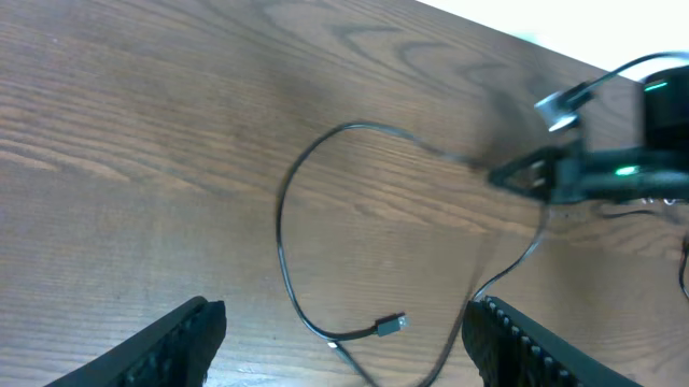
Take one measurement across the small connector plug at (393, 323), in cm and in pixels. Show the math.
Actual size ≈ 3.9 cm
Edges: (375, 329), (406, 319)
Size in pixels = √((406 - 375)² + (329 - 319)²) = 33 px
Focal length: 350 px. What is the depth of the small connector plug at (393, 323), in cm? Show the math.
Distance from the camera = focal length × actual size / size in pixels = 350 × 3.9 / 33 = 41.4 cm
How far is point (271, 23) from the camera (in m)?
0.445
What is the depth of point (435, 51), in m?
0.529
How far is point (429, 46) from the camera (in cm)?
52.6
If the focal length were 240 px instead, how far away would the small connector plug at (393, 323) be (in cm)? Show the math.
Distance from the camera = focal length × actual size / size in pixels = 240 × 3.9 / 33 = 28.4 cm
